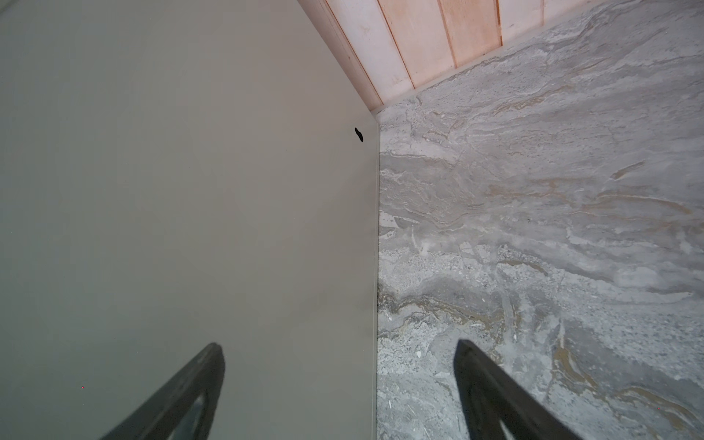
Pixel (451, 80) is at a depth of 0.389 metres.
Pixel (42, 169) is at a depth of 0.102 metres.
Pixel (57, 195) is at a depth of 0.103 metres.
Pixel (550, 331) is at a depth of 0.214 metres.
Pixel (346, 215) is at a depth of 0.296 metres.
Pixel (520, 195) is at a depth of 0.269 metres.
